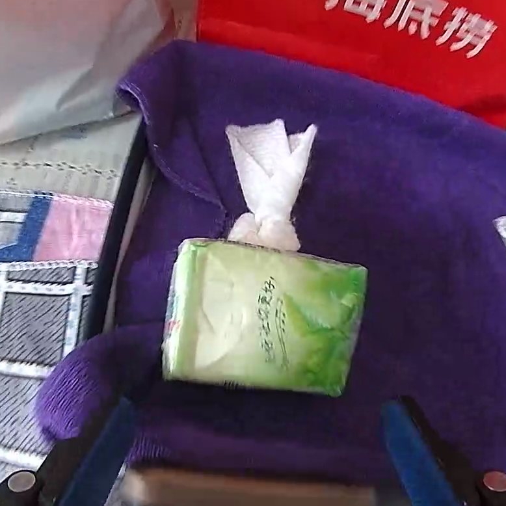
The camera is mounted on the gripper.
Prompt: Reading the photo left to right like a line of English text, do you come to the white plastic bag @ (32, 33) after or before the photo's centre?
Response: Before

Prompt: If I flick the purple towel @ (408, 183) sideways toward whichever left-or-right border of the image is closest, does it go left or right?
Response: Right

